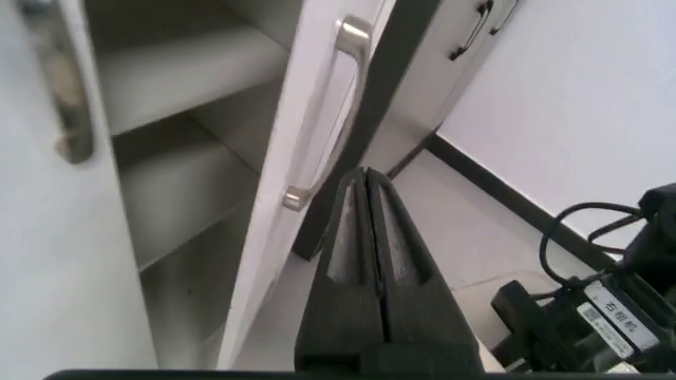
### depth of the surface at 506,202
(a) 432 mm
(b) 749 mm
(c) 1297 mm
c

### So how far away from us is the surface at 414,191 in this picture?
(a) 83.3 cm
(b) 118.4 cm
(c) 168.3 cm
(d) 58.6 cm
b

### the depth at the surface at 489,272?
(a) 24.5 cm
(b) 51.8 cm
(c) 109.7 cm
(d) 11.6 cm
c

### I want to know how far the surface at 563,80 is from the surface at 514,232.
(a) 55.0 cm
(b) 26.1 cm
a

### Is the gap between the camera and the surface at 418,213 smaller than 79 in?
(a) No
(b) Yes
b

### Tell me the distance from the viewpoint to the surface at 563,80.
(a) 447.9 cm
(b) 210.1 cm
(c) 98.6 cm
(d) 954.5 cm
c

